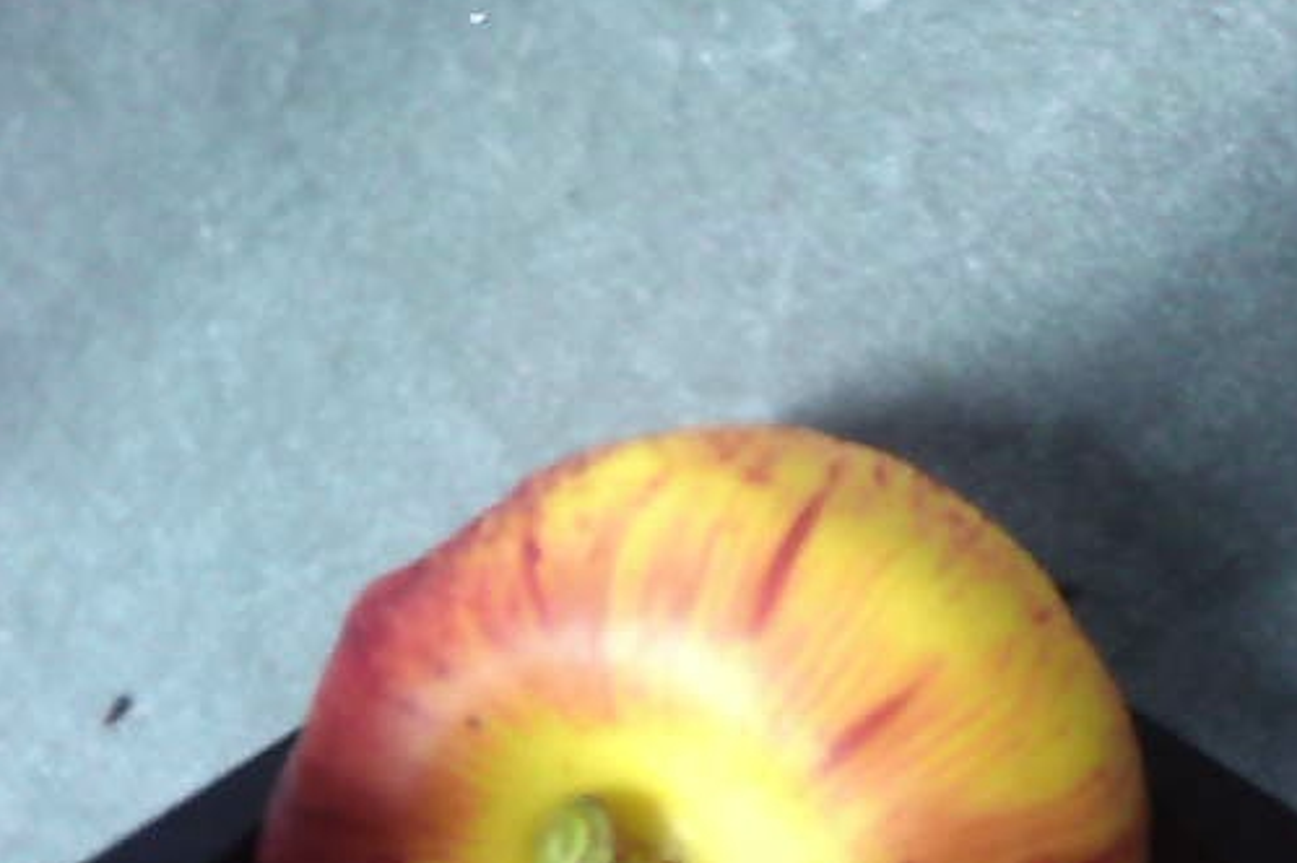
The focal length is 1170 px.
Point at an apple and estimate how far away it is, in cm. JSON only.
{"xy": [726, 783], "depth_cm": 7.4}
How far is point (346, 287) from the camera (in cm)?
14.9
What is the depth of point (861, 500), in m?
0.080
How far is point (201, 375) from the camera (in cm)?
15.3
